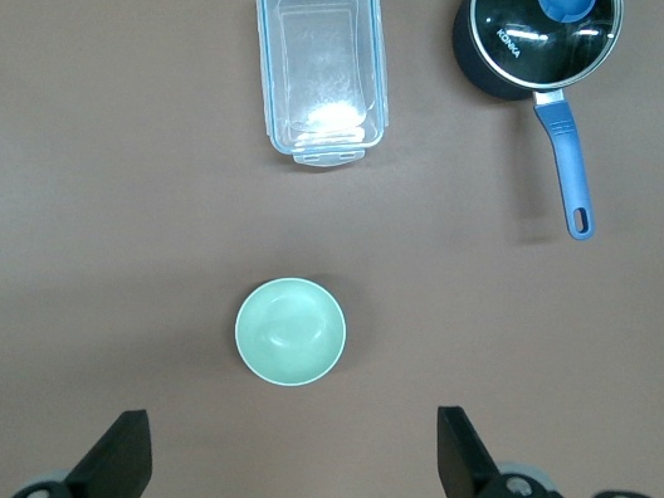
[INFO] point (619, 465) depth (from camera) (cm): 67.7
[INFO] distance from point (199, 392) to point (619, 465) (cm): 58.4
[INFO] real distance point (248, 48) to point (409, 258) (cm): 33.6
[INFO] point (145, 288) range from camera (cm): 62.7
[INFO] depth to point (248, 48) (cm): 60.3
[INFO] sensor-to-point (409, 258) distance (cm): 63.8
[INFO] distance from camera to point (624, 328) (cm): 65.8
